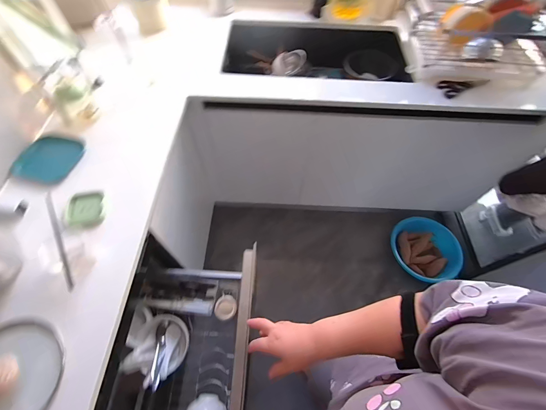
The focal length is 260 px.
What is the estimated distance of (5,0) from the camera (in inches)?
23.46

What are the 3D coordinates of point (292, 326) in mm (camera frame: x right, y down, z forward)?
(35, 215, 470)

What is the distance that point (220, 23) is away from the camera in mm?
1082

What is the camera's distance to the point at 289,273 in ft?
4.87

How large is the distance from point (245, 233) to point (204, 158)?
1.574 feet

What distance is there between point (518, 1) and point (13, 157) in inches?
60.74

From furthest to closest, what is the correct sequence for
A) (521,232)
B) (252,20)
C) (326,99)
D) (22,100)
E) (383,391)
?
(521,232), (252,20), (326,99), (22,100), (383,391)

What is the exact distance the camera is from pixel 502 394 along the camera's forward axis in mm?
180

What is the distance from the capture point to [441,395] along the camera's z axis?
0.23 m

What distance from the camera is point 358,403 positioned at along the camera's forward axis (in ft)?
0.91

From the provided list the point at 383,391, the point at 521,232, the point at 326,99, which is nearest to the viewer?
the point at 383,391

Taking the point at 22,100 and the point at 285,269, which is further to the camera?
the point at 285,269

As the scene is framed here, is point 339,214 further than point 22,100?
Yes

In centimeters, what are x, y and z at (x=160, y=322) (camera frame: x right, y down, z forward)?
(-33.2, 34.8, 78.3)

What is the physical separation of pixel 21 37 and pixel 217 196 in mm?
854

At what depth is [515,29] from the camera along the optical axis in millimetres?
813

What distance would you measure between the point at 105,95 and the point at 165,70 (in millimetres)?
201

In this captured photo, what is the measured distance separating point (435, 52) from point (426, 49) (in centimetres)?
3.4

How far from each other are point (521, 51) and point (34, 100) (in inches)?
61.41

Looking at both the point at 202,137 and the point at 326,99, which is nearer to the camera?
the point at 326,99

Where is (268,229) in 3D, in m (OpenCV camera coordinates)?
(-0.024, 0.137, 1.465)

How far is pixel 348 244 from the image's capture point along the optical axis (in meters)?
1.51

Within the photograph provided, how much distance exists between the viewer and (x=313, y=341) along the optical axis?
0.41 m
